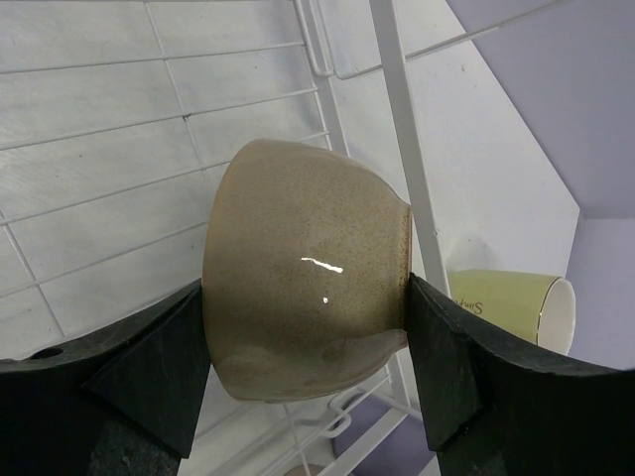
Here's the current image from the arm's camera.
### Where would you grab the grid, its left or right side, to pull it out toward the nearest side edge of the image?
left

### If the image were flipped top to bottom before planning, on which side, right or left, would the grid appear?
left

